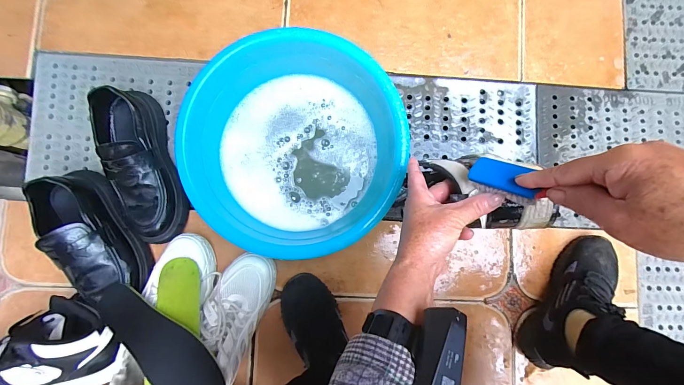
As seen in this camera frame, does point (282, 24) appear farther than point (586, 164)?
Yes

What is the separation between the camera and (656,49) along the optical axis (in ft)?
2.042

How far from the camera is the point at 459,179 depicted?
1.185ft

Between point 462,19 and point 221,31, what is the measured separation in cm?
49.5

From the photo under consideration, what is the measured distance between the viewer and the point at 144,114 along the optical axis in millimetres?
548

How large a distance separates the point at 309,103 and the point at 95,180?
42.9 centimetres

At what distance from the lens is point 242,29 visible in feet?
2.028

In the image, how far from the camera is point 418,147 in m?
0.611

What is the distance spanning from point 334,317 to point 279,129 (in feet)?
1.180

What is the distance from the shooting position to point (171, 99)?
0.618 m

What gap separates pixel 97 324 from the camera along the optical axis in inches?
21.13

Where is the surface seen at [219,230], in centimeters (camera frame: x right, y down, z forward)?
(-19.0, 5.9, 46.9)

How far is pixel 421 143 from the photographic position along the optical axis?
0.612 metres

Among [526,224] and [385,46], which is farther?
[385,46]

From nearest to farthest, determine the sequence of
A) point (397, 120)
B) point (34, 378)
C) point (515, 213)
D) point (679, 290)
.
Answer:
point (515, 213), point (397, 120), point (34, 378), point (679, 290)

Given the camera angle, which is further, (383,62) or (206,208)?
(383,62)

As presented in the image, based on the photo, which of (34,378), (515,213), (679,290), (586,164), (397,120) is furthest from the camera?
(679,290)

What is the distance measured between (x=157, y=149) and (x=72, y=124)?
0.210 m

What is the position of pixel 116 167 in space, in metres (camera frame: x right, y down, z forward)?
(-0.381, -0.042, 0.512)

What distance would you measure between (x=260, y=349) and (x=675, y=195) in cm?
63.1

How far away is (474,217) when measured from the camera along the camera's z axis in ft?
1.067

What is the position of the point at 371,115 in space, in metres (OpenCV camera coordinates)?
(0.054, -0.139, 0.547)

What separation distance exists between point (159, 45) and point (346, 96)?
394 mm
